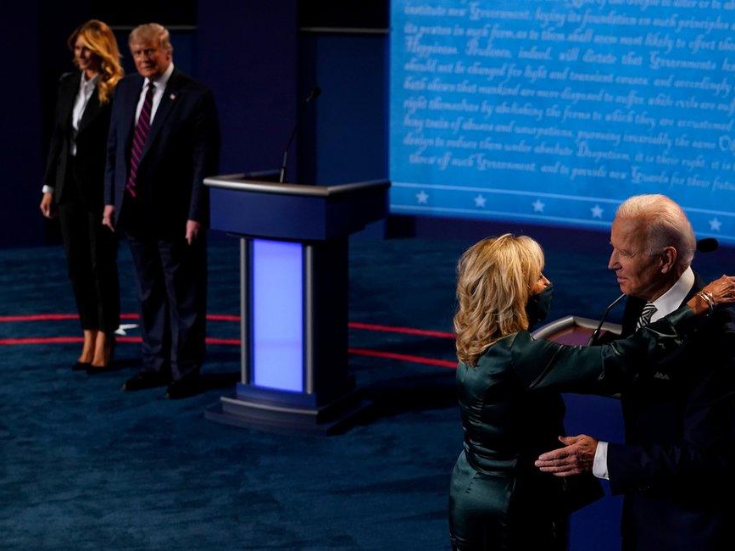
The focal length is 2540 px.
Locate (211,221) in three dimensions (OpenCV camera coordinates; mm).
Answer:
(-727, -251, 11848)

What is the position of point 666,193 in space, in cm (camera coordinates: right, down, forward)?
(224, -61, 1900)

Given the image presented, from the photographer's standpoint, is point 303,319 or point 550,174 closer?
point 303,319

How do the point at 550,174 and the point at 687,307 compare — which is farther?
the point at 550,174

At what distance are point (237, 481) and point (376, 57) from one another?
1114cm

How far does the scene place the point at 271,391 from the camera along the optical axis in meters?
12.0

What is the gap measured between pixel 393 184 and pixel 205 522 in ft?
37.8

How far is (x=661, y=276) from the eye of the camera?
550 centimetres

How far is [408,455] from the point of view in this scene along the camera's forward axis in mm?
11140

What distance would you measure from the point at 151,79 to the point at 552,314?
456 centimetres

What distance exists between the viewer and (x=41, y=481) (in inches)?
414

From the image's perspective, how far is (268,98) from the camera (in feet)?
69.2

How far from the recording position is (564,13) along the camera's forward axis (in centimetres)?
1904

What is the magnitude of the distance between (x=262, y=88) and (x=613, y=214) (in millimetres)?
3381

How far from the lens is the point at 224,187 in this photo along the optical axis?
11519 millimetres

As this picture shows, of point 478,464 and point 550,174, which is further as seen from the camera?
point 550,174

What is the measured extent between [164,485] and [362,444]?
1.31 meters

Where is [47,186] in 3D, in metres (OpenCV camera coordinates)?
(-1.72, -0.47, 13.63)

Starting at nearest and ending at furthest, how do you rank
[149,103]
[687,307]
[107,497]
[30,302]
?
[687,307]
[107,497]
[149,103]
[30,302]

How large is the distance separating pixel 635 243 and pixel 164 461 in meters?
5.76

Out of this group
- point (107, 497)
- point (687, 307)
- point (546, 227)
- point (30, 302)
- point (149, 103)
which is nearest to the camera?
point (687, 307)

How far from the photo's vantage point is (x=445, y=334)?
15.5 metres

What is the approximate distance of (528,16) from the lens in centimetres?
1926
